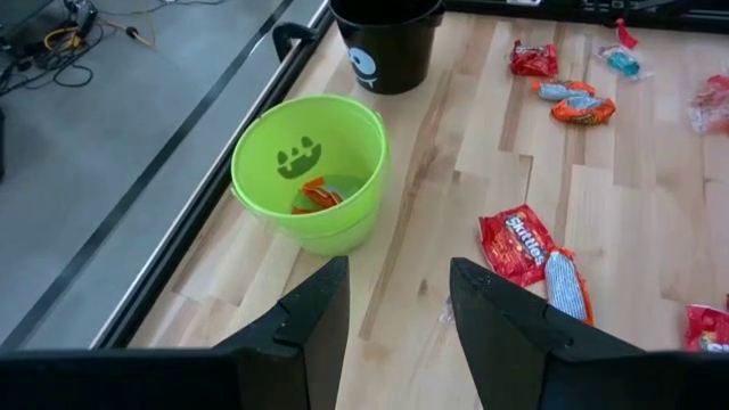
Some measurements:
(1) With y measured upward from the image's bottom edge, which of the red wrapper @ (517, 240) or the green cup @ (317, 137) comes first when sorting by y ascending?
Solution: The red wrapper.
(2) If the red candy packet @ (707, 331) should be pushed away from the green cup @ (317, 137), do the fingers go on its left or right side in the camera image?
Solution: Left.
(3) Sweeping the green cup @ (317, 137) away from the red candy packet @ (707, 331) means moving it which way in the image, right or left?
Solution: Left.
(4) If the image is read out row by row starting from the top, is the red wrapper @ (517, 240) reached before the red candy packet @ (707, 331)?
Solution: Yes.
(5) Looking at this photo directly, which side of the picture is the red wrapper @ (517, 240) on, left or right?
Solution: Right.
(6) From which side should air be blown at the red wrapper @ (517, 240) to move it toward the photo's middle, right or left?
Solution: Right.
